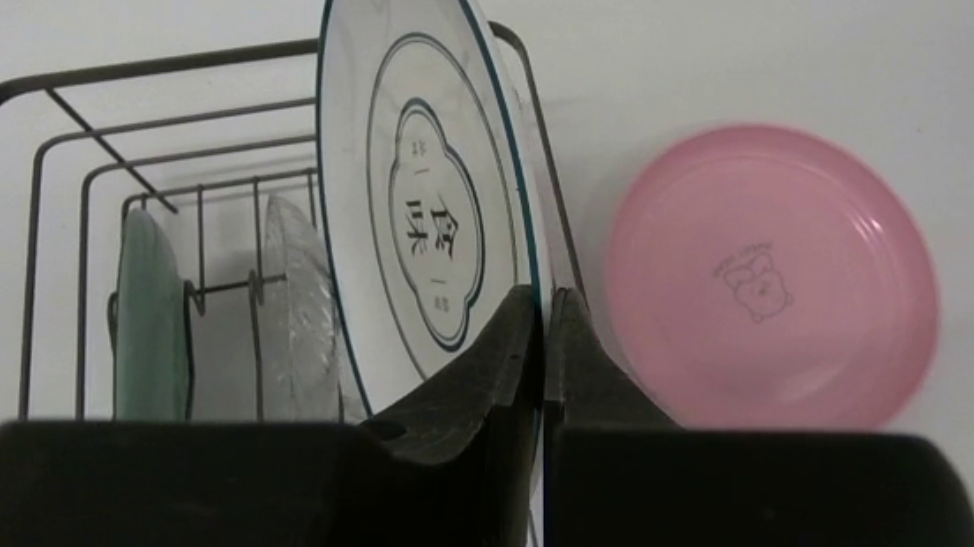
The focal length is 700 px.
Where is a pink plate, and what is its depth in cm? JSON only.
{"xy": [770, 276], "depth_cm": 42.3}
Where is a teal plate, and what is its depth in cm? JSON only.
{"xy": [145, 311], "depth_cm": 26.0}
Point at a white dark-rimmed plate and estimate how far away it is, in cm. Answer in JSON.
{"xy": [415, 186], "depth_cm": 20.4}
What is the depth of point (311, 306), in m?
0.266
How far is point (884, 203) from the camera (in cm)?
42.9
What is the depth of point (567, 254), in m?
0.420
